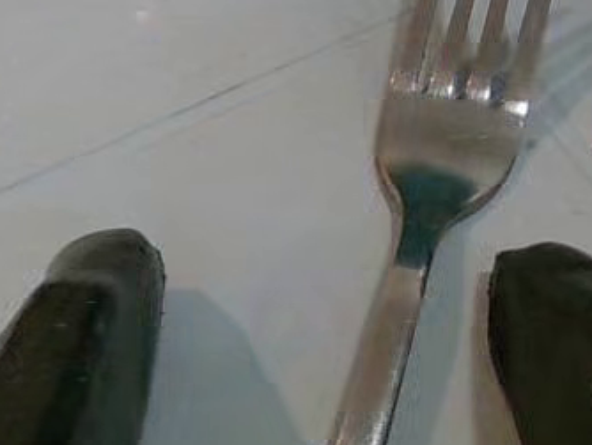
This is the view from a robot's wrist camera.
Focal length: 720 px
Q1. If you stretched a string from the spot at <39, 25> straight to the spot at <413, 139>, how long would it be?
A. 0.08 metres
B. 0.12 metres
A1. A

Q2. If you stretched a string from the spot at <410, 330> straight to the fork at pixel <435, 151>, how long would it be?
A. 0.03 metres
B. 0.06 metres
A2. A

Q3. If you stretched a string from the spot at <240, 146> straight to the spot at <493, 362>, how long would it be?
A. 0.05 metres
B. 0.10 metres
A3. A

